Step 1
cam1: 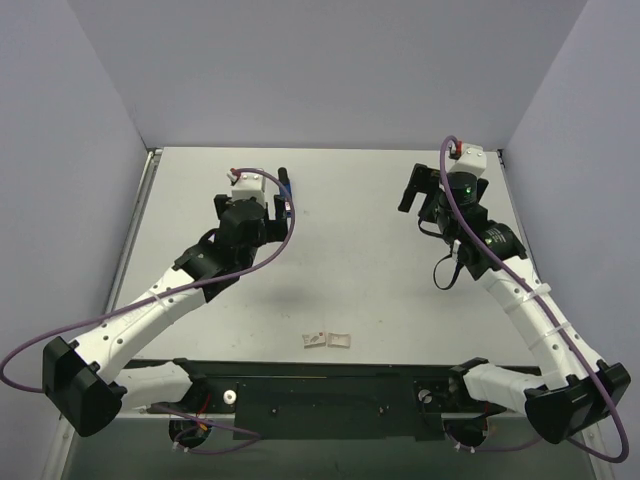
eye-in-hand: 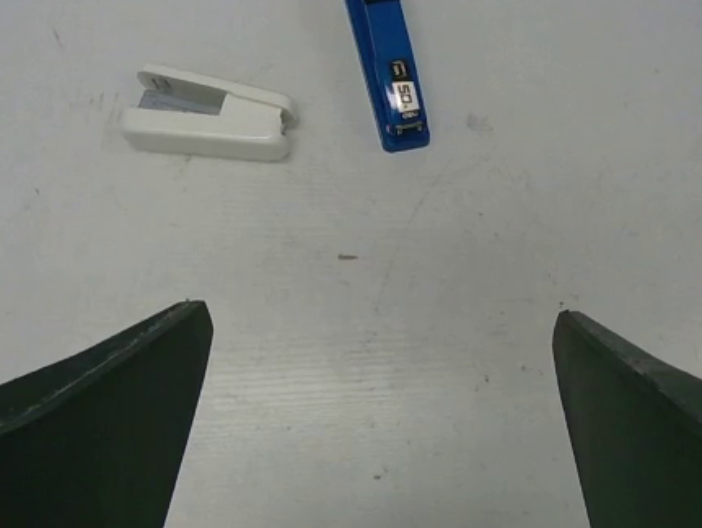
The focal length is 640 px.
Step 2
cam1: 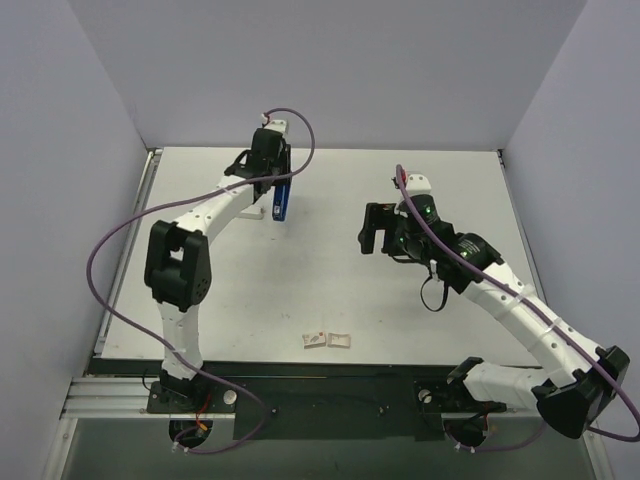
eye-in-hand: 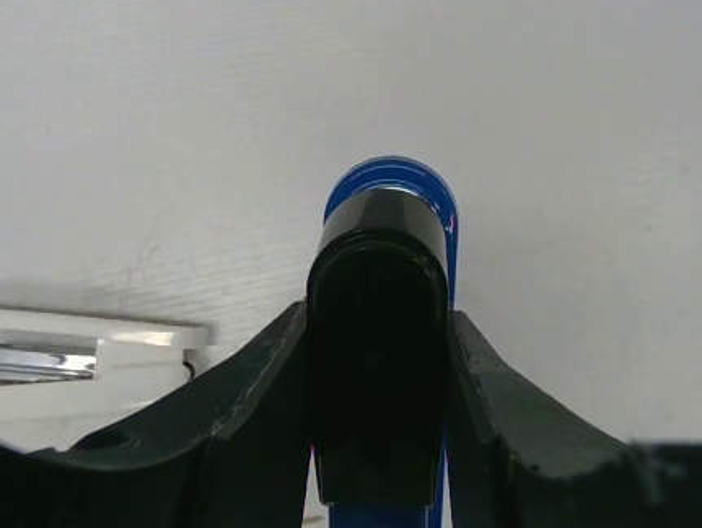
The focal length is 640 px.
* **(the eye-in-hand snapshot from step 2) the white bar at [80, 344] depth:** 286 millimetres
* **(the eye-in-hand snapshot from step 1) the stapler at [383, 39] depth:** 398 millimetres
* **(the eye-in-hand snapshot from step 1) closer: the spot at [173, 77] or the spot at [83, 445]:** the spot at [83, 445]
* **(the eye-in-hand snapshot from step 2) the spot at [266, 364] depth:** 106 millimetres
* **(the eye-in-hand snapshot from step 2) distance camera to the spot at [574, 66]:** 323 millimetres
